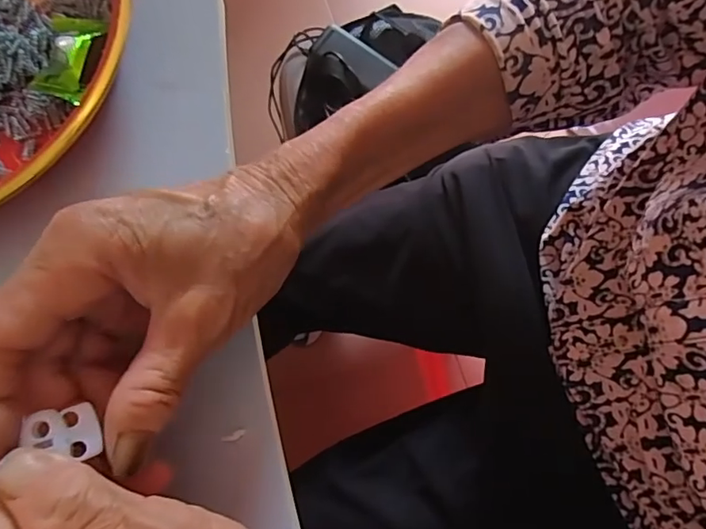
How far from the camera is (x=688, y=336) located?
0.242 m

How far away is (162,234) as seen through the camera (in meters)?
0.180

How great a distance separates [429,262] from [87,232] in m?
0.298

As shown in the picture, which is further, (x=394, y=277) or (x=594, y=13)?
(x=394, y=277)

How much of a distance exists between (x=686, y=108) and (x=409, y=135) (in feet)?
0.524

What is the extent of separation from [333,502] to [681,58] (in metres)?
0.409

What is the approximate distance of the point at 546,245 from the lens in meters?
0.375

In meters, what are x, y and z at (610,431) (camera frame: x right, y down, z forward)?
(0.152, 0.099, 0.318)

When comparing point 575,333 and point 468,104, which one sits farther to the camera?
point 575,333

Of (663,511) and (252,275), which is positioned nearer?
(252,275)

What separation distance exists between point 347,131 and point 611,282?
0.201 metres

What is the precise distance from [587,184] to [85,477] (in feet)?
1.156

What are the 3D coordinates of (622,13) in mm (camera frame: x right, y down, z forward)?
(131, -123, 261)

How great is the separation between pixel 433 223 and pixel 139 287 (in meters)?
0.272

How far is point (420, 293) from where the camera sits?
44.4cm

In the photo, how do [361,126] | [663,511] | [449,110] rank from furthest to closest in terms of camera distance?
1. [663,511]
2. [449,110]
3. [361,126]

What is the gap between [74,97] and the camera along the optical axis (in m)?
0.251

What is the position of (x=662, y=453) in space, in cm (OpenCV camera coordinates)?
(16.7, 10.2, 29.2)

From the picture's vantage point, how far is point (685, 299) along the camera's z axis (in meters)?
0.245

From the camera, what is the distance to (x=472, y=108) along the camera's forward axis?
0.256 metres

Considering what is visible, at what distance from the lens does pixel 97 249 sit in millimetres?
172

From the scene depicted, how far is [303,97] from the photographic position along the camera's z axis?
2.349 ft

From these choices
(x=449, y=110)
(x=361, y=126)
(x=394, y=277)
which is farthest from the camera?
(x=394, y=277)
